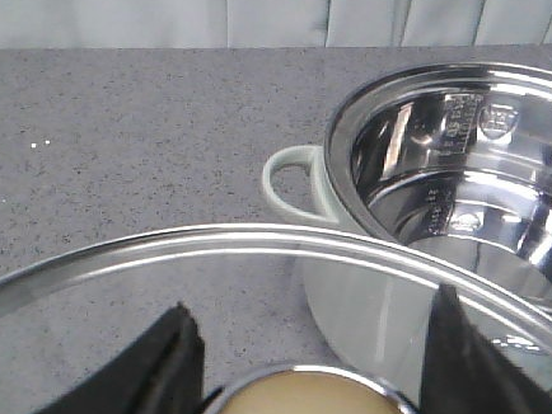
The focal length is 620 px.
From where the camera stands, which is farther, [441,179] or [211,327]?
[441,179]

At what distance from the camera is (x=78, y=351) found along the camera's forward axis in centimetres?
39.7

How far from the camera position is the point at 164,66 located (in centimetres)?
69.6

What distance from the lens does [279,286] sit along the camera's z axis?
456mm

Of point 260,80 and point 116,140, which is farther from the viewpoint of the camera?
point 260,80

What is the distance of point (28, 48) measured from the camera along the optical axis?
709mm

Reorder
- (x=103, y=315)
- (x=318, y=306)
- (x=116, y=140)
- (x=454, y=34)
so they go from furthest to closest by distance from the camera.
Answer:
1. (x=454, y=34)
2. (x=116, y=140)
3. (x=103, y=315)
4. (x=318, y=306)

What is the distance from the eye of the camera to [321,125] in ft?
2.039

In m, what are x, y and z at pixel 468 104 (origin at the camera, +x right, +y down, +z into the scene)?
(0.139, -0.074, 0.443)

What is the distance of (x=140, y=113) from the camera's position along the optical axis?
0.626 metres

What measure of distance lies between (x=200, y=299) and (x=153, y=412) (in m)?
0.356

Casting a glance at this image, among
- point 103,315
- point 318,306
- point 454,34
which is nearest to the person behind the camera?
point 318,306

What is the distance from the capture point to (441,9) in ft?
2.406

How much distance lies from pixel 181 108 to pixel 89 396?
56.8cm

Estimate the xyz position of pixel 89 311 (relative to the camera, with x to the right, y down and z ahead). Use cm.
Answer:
(-12.0, 6.8, 41.7)

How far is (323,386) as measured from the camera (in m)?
0.102

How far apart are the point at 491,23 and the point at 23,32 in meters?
0.535

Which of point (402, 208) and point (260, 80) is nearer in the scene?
point (402, 208)

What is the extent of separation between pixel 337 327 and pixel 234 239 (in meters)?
0.176

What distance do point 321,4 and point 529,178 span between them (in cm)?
35.5

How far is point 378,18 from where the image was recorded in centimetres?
72.6

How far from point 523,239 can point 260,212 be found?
211 millimetres

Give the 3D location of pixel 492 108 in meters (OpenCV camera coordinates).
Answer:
(0.157, -0.072, 0.444)
